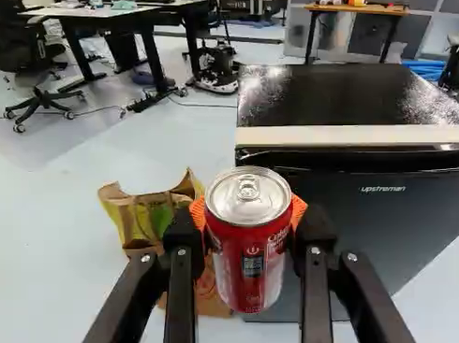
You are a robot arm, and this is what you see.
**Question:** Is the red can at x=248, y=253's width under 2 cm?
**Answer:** no

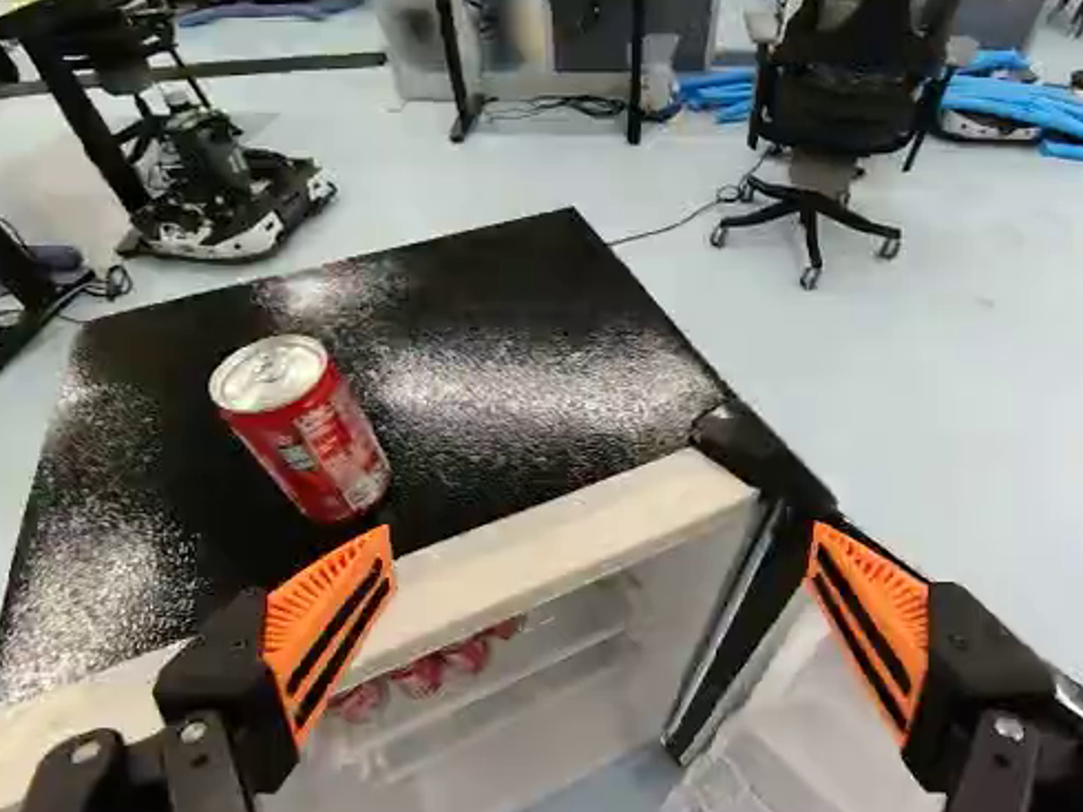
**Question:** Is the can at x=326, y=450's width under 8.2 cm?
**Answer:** yes

